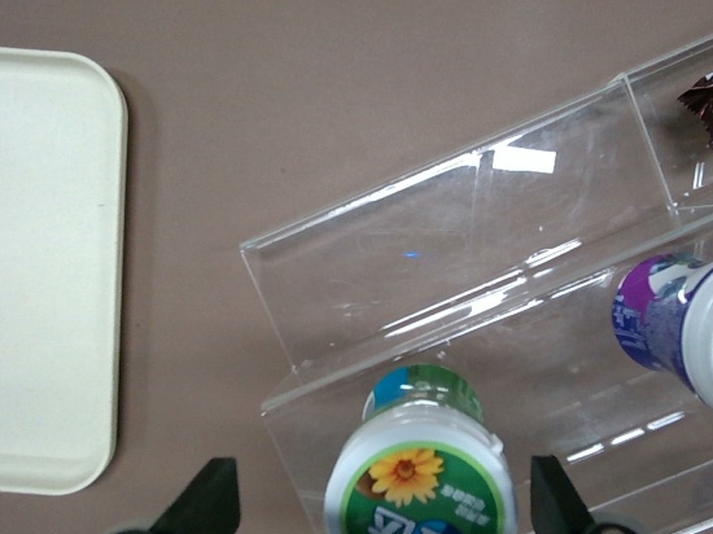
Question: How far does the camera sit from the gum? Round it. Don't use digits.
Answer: five inches

